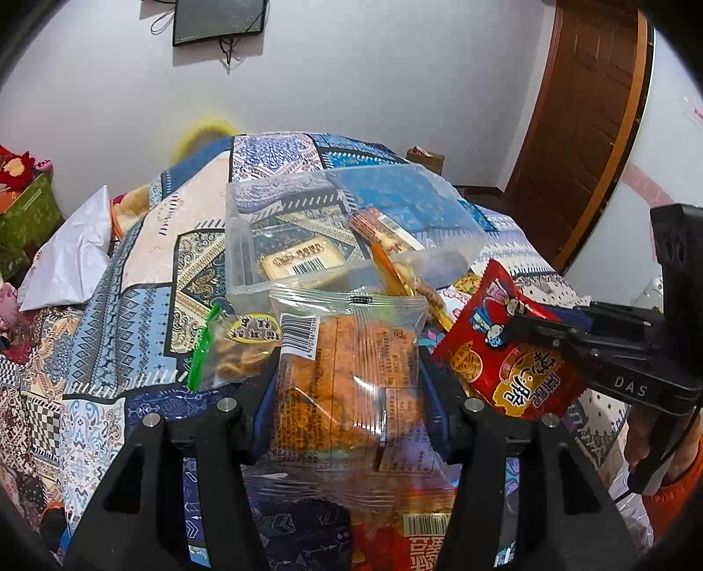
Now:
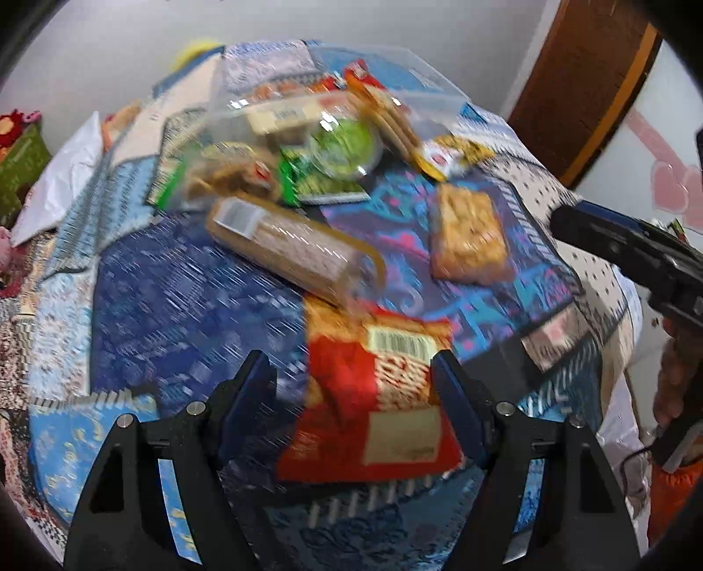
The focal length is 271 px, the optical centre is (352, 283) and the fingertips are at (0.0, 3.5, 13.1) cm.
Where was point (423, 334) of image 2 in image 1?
[445, 511]
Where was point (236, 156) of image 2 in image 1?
[261, 333]
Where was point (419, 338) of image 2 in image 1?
[441, 515]
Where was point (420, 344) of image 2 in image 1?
[441, 520]
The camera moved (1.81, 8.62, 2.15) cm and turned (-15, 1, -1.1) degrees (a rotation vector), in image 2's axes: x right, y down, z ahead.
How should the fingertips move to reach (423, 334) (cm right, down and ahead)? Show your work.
Match in image 1: (445, 511)
Lens distortion: too large to triangulate
Estimated depth ~ 13.5 cm
Right of the camera ~ 3.7 cm
Down from the camera ~ 2.6 cm
From the fingertips = (right, down, depth) - fingertips = (3.7, 2.6, 13.5) - (0.0, 3.5, 13.1) = (3.7, -0.9, 0.4) cm
Between the fingers? maybe
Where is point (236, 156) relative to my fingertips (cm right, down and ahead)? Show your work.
Match in image 1: (261, 333)
Lens distortion: too large to triangulate
Estimated depth ~ 17.7 cm
Right of the camera ~ -8.9 cm
Down from the camera ~ -9.8 cm
From the fingertips = (right, down, depth) - fingertips = (-8.9, -9.8, 17.7) - (0.0, 3.5, 13.1) = (-8.9, -13.3, 4.6) cm
Between the fingers? no
